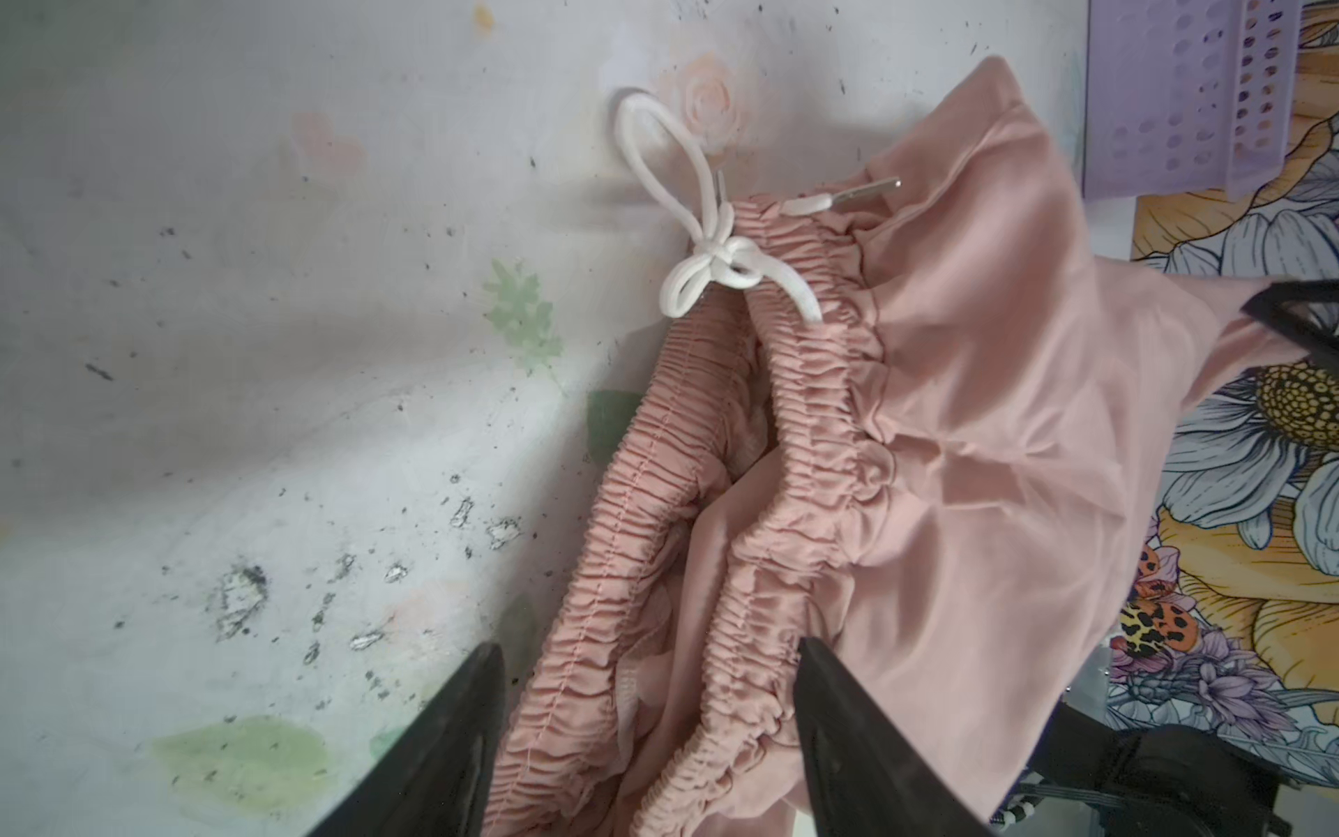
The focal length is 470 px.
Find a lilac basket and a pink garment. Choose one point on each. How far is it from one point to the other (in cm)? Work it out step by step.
Lilac basket: at (1192, 65), depth ≈ 33.6 cm
Pink garment: at (913, 510), depth ≈ 14.9 cm
Difference in the image plane ≈ 39.8 cm
Depth difference = 33.6 - 14.9 = 18.7 cm
Straight-line distance = √(difference in the image plane² + depth difference²) = √(39.8² + 18.7²) = 44.0 cm
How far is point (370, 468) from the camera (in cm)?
13.9
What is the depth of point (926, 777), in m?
0.062
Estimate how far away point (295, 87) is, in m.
0.121
